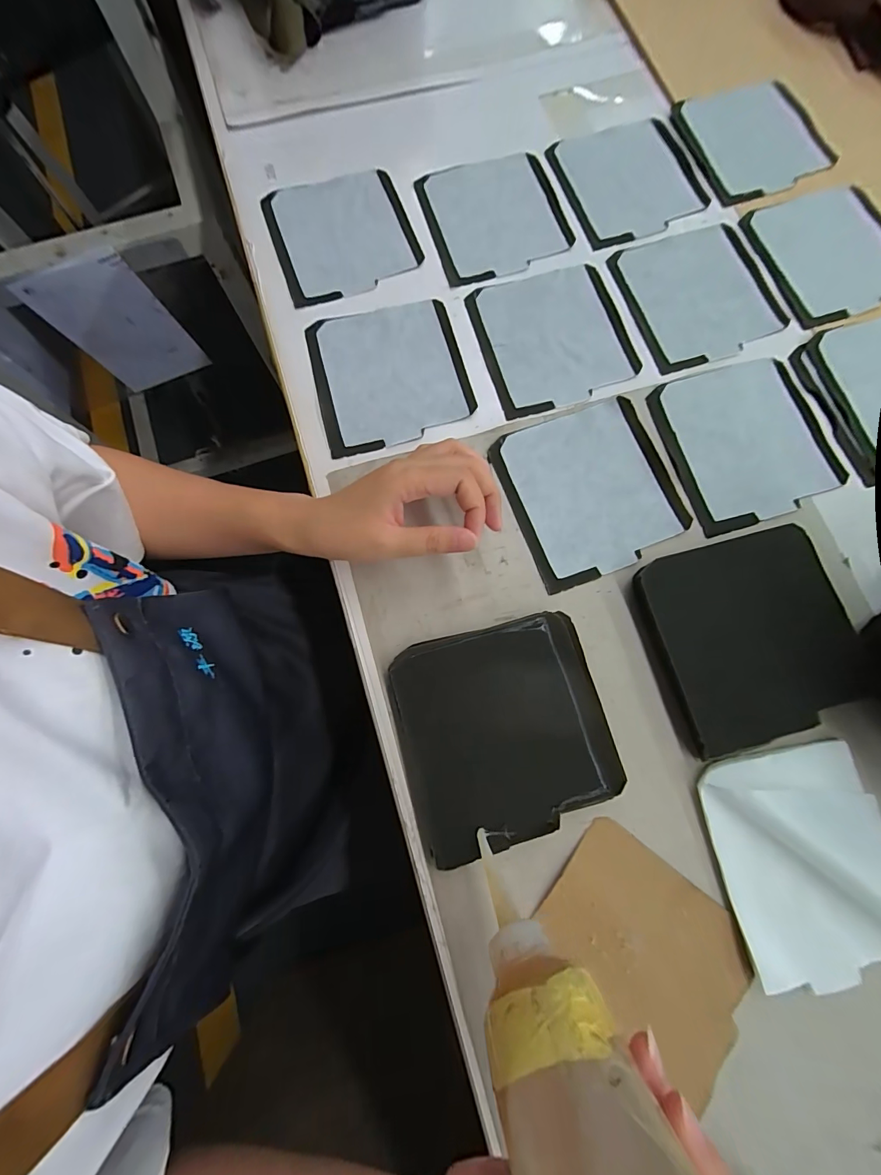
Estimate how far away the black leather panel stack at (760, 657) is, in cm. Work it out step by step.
Edge pixels: (714, 542), (784, 737)
Physical size: about 14.8 cm
Size in the image = sqrt((784 - 714)^2 + (737 - 542)^2) = 207 px
Focal length: about 420 px
Depth = focal length * physical size / size in the image = 420 * 14.8 / 207 = 30.0 cm
